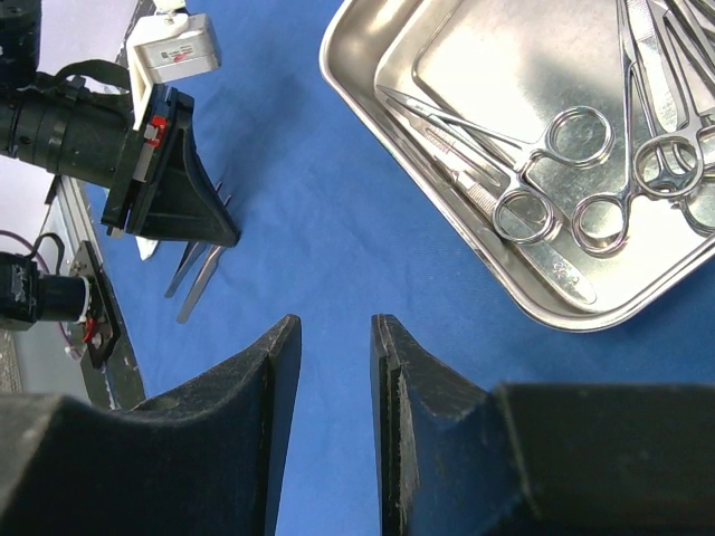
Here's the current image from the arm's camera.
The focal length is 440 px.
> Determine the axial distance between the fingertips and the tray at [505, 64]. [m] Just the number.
0.159
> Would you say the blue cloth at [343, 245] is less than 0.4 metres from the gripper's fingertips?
yes
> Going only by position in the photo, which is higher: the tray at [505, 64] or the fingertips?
the tray at [505, 64]
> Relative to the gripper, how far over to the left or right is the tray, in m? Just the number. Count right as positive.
0.092
